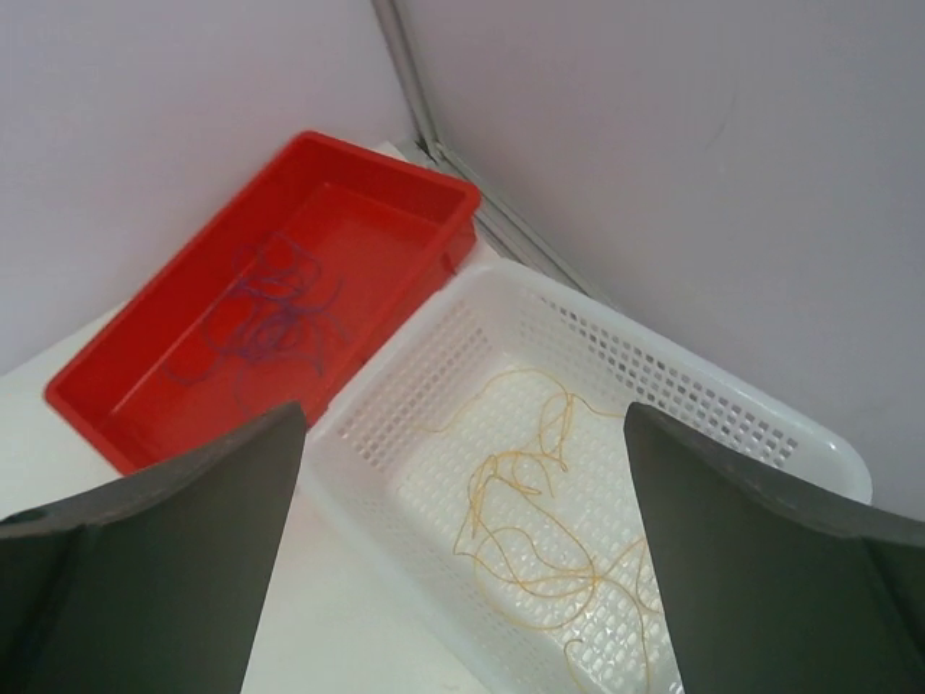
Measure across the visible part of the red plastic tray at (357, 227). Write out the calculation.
Real span: about 43.5 cm
Edges: (116, 467), (417, 166)
Span in pixels = sqrt((417 - 116)^2 + (467 - 166)^2) = 426 px
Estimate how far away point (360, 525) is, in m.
0.419
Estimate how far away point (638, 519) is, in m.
0.463
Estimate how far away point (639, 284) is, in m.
0.538
